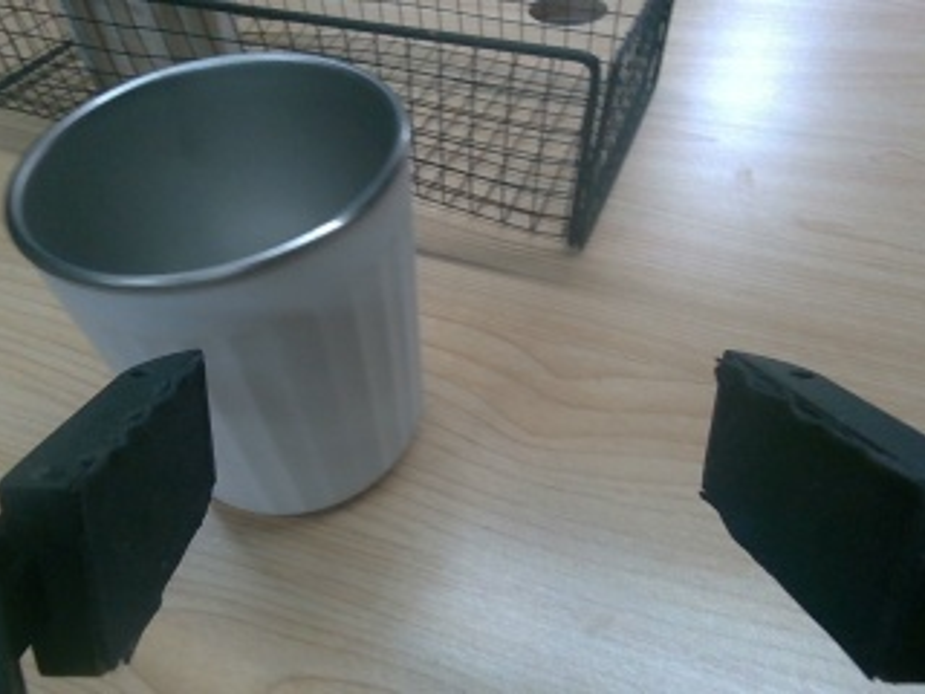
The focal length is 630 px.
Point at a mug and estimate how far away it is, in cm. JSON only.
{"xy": [255, 333], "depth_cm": 12.2}
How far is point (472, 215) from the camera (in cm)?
27.4
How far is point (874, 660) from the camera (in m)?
0.066
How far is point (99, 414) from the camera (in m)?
0.076
